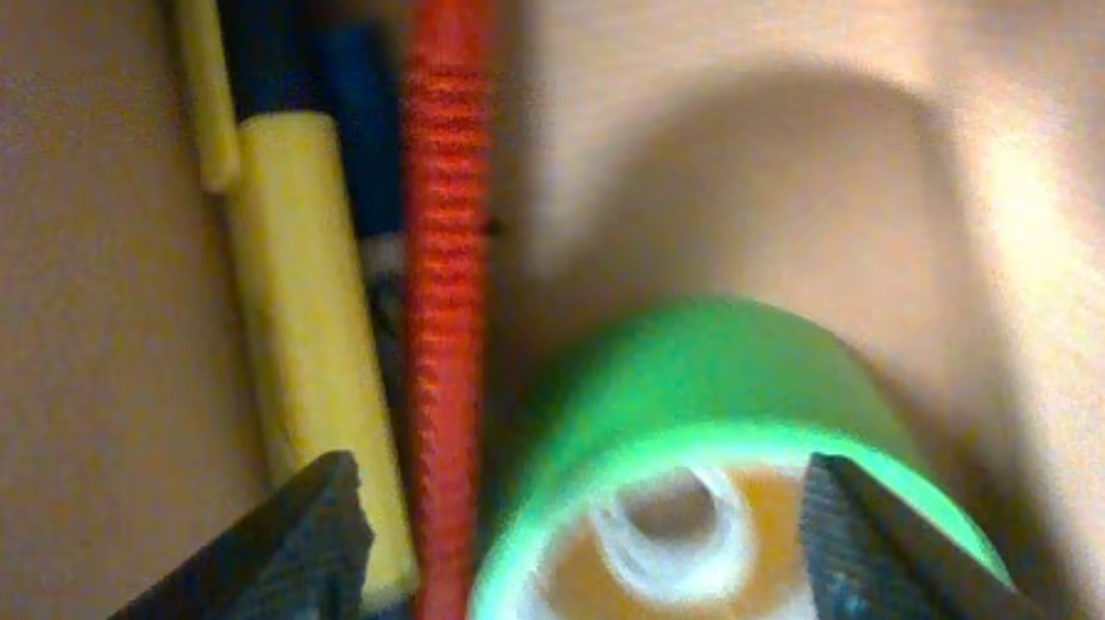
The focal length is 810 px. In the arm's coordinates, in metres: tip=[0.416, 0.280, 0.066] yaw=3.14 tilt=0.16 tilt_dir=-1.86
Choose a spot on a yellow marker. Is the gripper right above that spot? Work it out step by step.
Yellow marker: pixel (312, 324)
Going straight down, the gripper lands at: (574, 273)
Gap right in the image ≈ -0.042 m
Gap up in the image ≈ 0.007 m (as if seen from straight overhead; perspective puts the point's pixel below the landing spot)
Image right, in the arm's axes = (cos(yaw), sin(yaw)) = (cos(3.14), sin(3.14)) = (-1.000, 0.002)
Image up, in the arm's axes = (-sin(yaw), cos(yaw)) = (-0.002, -1.000)
Move = gap right * image right + gap up * image up = -0.042 * (-1.000, 0.002) + 0.007 * (-0.002, -1.000) = (0.042, -0.007) m
New position = tip + move = (0.416, 0.280) + (0.042, -0.007) = (0.458, 0.273) m
Length of the move = sqrt(0.042^2 + (-0.007)^2) = 0.043 m
Lined up (within 0.02 m)? 0.043 >= 0.02, so no
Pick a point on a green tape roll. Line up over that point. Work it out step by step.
Green tape roll: pixel (708, 411)
Going straight down, the gripper lands at: (574, 273)
Gap right in the image ≈ 0.020 m
Gap up in the image ≈ -0.006 m
Image right, in the arm's axes = (cos(yaw), sin(yaw)) = (cos(3.14), sin(3.14)) = (-1.000, 0.002)
Image up, in the arm's axes = (-sin(yaw), cos(yaw)) = (-0.002, -1.000)
Move = gap right * image right + gap up * image up = 0.020 * (-1.000, 0.002) + (-0.006) * (-0.002, -1.000) = (-0.020, 0.006) m
New position = tip + move = (0.416, 0.280) + (-0.020, 0.006) = (0.396, 0.286) m
Length of the move = sqrt((-0.020)^2 + 0.006^2) = 0.021 m
Lined up already (within 0.02 m)? 0.021 >= 0.02, so no
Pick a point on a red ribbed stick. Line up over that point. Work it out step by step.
Red ribbed stick: pixel (446, 201)
Going straight down, the gripper lands at: (574, 273)
Gap right in the image ≈ -0.021 m
Gap up in the image ≈ 0.024 m
Image right, in the arm's axes = (cos(yaw), sin(yaw)) = (cos(3.14), sin(3.14)) = (-1.000, 0.002)
Image up, in the arm's axes = (-sin(yaw), cos(yaw)) = (-0.002, -1.000)
Move = gap right * image right + gap up * image up = -0.021 * (-1.000, 0.002) + 0.024 * (-0.002, -1.000) = (0.021, -0.024) m
New position = tip + move = (0.416, 0.280) + (0.021, -0.024) = (0.437, 0.256) m
Length of the move = sqrt(0.021^2 + (-0.024)^2) = 0.032 m
Lined up already (within 0.02 m)? 0.032 >= 0.02, so no
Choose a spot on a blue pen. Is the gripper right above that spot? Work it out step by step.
Blue pen: pixel (362, 127)
Going straight down, the gripper lands at: (574, 273)
Gap right in the image ≈ -0.037 m
Gap up in the image ≈ 0.034 m
Image right, in the arm's axes = (cos(yaw), sin(yaw)) = (cos(3.14), sin(3.14)) = (-1.000, 0.002)
Image up, in the arm's axes = (-sin(yaw), cos(yaw)) = (-0.002, -1.000)
Move = gap right * image right + gap up * image up = -0.037 * (-1.000, 0.002) + 0.034 * (-0.002, -1.000) = (0.037, -0.034) m
New position = tip + move = (0.416, 0.280) + (0.037, -0.034) = (0.453, 0.246) m
Length of the move = sqrt(0.037^2 + (-0.034)^2) = 0.050 m
Lined up (within 0.02 m)? 0.050 >= 0.02, so no
